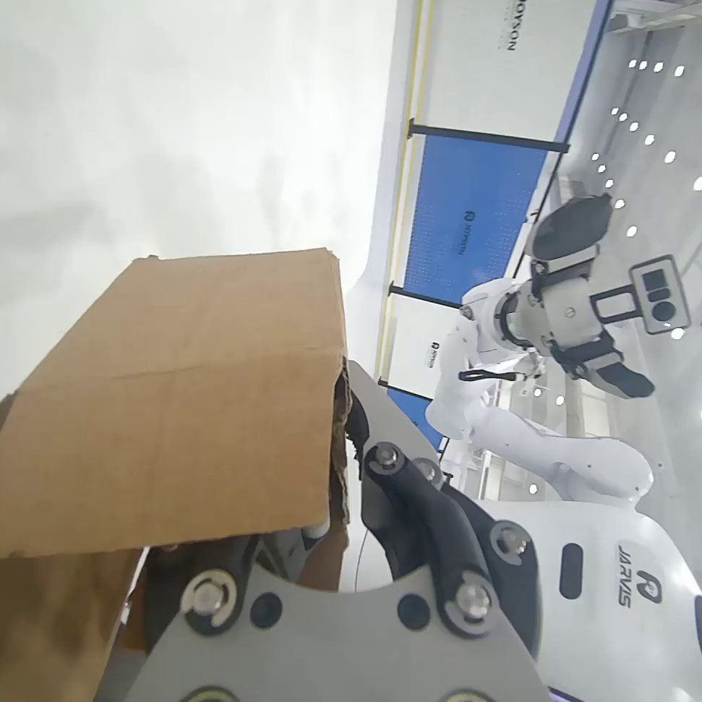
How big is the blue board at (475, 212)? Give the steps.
Actual span ≈ 126.3 cm
Edges: (463, 293), (486, 143)
Apparent span = sqrt((486 - 463)^2 + (293 - 143)^2) = 152 px
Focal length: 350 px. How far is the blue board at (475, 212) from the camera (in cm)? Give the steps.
Depth = focal length * actual span / apparent span = 350 * 126.3 / 152 = 290.8 cm
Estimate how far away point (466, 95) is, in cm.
242.8
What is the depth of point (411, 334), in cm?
401.4
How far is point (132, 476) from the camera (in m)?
0.065
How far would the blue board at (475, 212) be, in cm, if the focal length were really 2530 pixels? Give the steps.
Depth = focal length * actual span / apparent span = 2530 * 126.3 / 152 = 2102.2 cm
